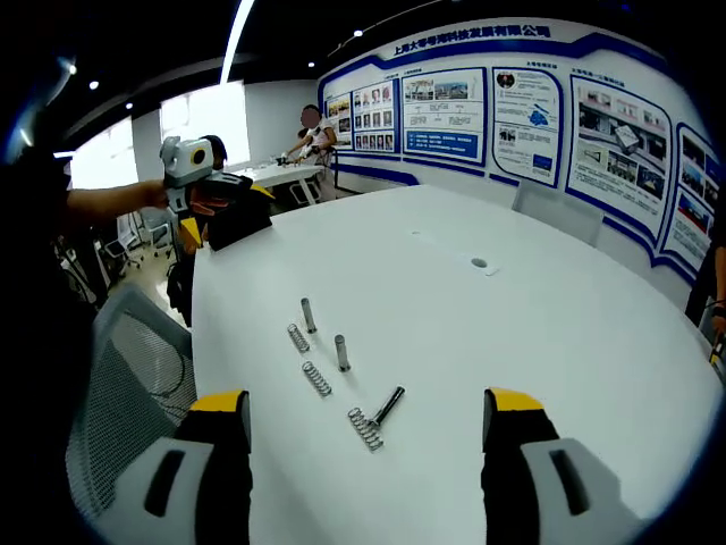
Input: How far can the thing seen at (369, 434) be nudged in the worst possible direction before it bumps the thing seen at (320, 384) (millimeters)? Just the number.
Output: 36
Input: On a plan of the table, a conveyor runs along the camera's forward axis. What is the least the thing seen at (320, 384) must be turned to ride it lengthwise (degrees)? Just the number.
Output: 38
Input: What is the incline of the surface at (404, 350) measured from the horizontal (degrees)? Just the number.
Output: 0
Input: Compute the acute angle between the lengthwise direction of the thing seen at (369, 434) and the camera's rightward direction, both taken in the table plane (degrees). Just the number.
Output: 57
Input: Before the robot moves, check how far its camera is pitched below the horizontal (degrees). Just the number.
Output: 32
